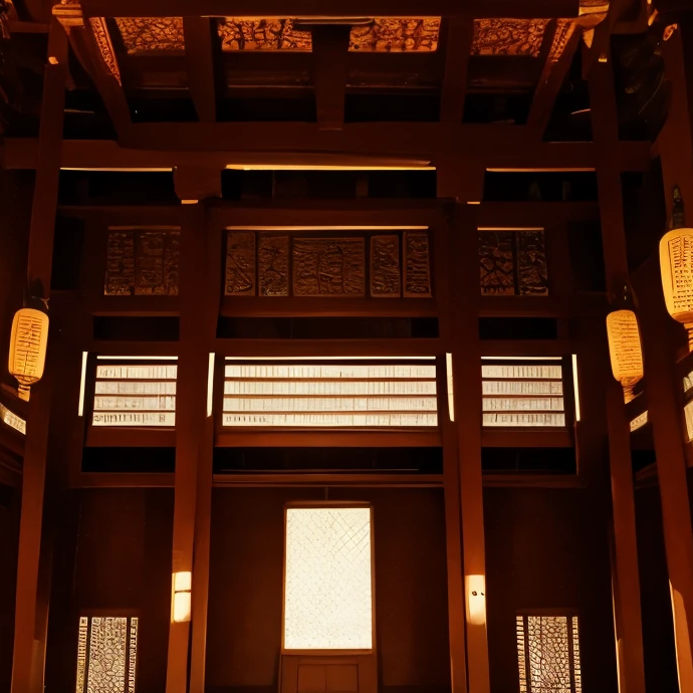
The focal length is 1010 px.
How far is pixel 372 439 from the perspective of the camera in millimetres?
8224

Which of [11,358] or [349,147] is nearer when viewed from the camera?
[11,358]

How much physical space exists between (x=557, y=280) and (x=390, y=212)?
60.8 inches

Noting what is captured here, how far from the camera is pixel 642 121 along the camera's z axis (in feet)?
25.7

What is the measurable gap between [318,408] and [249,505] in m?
1.02

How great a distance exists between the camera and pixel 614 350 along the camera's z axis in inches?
246

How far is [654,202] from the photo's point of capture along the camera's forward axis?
7.83 metres

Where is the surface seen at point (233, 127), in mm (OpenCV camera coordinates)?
(-825, -1593, 7369)

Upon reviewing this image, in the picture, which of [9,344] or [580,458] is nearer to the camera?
[9,344]

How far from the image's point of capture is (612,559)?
794 centimetres

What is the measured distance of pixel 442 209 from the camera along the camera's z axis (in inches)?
334

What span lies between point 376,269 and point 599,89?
260 cm

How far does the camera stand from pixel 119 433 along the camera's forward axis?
27.1 ft

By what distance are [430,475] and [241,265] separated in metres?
2.40

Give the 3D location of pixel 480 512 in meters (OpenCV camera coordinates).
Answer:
(0.99, 1.24, 7.49)

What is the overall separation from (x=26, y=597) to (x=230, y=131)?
139 inches

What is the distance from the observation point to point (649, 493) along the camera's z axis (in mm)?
7923

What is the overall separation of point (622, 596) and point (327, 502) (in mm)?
2752

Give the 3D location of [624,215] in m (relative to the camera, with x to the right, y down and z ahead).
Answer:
(1.99, -0.94, 7.30)

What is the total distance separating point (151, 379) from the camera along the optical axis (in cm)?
842

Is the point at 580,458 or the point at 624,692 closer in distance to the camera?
the point at 624,692
